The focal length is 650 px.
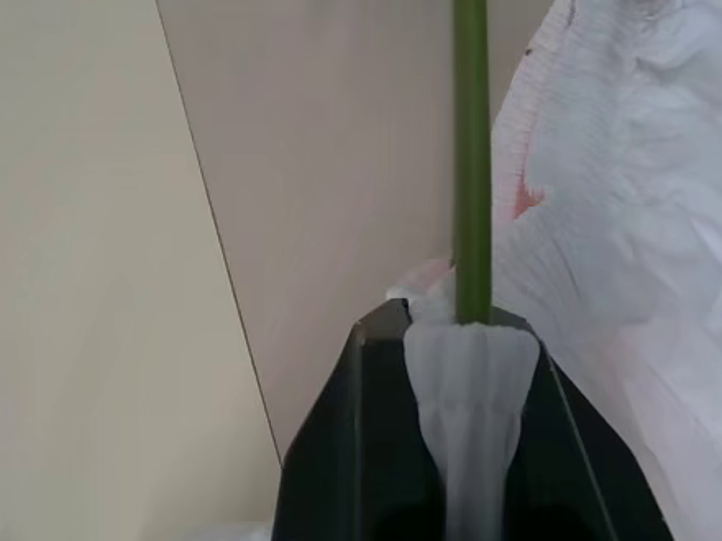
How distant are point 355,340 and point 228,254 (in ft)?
0.848

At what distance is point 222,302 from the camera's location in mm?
318

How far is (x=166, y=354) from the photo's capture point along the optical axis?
0.325 meters

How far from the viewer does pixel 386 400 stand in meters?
0.065

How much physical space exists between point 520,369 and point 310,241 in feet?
0.800

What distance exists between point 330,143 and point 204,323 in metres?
0.108

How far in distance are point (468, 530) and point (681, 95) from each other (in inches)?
6.34

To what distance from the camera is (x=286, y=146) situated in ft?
1.066

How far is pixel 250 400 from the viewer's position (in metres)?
0.296

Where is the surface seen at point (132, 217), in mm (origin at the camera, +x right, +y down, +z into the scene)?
(-125, -29, 354)

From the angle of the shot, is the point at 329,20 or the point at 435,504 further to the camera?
the point at 329,20

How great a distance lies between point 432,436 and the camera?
63 mm

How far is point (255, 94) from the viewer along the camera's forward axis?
34.0 cm

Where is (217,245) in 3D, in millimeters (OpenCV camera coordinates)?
(-72, -13, 327)

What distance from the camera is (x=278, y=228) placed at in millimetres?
315

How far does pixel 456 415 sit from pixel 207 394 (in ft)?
0.860

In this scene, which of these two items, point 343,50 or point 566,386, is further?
point 343,50

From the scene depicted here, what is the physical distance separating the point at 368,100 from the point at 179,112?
0.112 metres

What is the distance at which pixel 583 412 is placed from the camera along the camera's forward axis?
0.212ft

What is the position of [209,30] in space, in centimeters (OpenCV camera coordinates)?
(-8.4, -13.3, 36.1)
